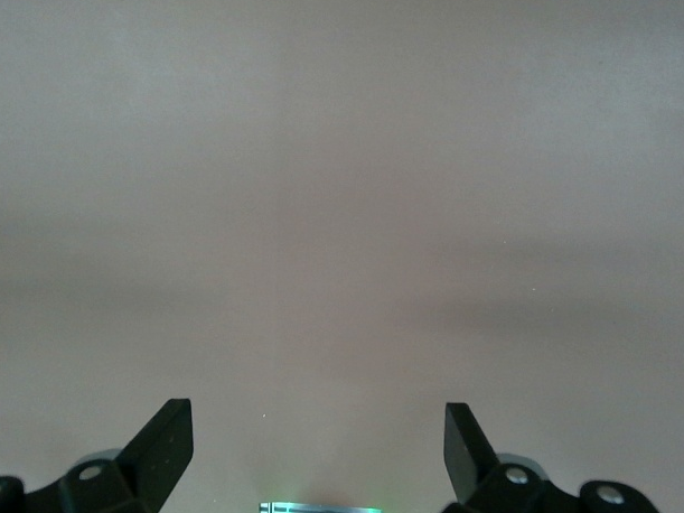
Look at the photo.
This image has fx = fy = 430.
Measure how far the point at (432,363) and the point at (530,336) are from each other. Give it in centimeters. about 13.9 centimeters
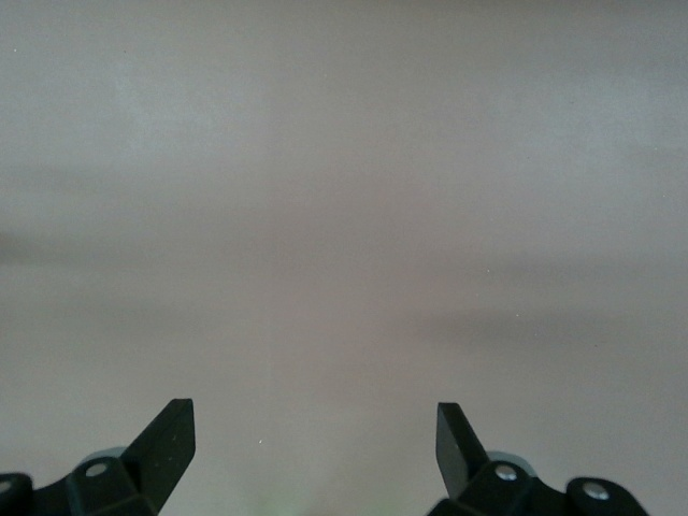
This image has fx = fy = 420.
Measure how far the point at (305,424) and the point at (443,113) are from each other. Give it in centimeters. about 48.1 centimeters
